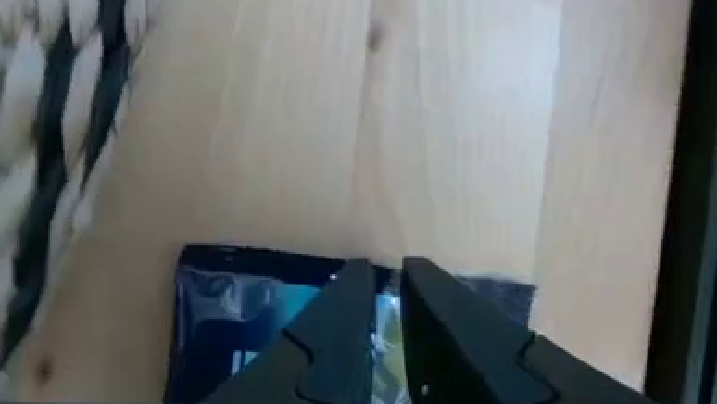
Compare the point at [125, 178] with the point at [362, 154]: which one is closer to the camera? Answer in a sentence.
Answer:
Of the two, the point at [125, 178] and the point at [362, 154], the one nearest the camera is the point at [125, 178].
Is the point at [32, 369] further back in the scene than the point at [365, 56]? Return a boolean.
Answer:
false
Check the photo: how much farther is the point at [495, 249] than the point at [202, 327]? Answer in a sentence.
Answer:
The offset in depth of the point at [495, 249] relative to the point at [202, 327] is 1.3 in.
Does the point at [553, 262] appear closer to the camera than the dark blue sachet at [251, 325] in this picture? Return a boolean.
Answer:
false
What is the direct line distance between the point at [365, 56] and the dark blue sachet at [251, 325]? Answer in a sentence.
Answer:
The real-world distance between the point at [365, 56] and the dark blue sachet at [251, 325] is approximately 2.0 in.
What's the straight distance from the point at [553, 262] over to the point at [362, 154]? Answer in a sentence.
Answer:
The segment joining the point at [553, 262] and the point at [362, 154] has a length of 2.2 in.
